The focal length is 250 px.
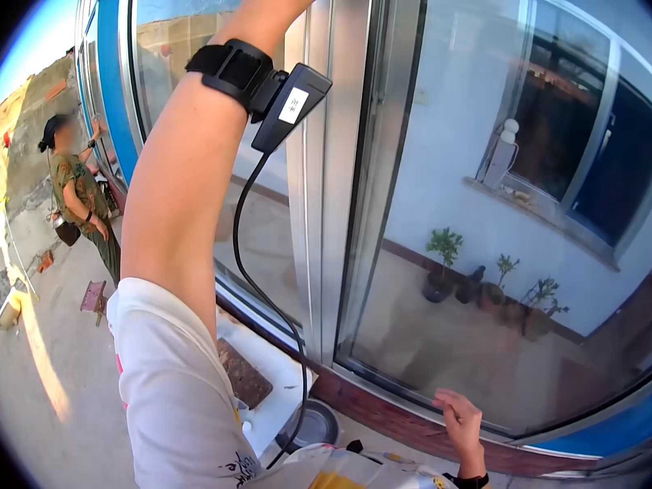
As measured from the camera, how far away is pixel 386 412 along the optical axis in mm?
692

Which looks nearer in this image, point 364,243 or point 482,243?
point 364,243

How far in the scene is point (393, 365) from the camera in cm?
121.8

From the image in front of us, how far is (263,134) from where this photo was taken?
0.157 metres

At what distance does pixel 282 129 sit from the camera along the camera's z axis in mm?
159

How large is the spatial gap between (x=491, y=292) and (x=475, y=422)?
143.8 cm

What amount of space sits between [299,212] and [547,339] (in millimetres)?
2139

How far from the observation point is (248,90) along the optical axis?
130 millimetres

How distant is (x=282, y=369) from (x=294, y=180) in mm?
620

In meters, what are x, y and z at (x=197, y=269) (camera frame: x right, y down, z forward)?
(-0.088, 0.016, 0.155)

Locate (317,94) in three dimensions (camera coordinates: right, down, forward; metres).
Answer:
(-0.007, -0.104, 0.152)

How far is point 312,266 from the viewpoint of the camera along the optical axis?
40.6 centimetres

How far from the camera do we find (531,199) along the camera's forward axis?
3.694 feet

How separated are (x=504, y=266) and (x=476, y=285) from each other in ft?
0.792

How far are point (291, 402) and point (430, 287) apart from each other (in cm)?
128.0

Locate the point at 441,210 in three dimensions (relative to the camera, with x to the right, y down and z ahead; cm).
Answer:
(86.9, -25.7, 174.8)

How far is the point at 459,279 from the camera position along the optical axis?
1.569 meters

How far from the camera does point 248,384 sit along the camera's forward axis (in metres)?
0.611

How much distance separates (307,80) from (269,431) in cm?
77.6
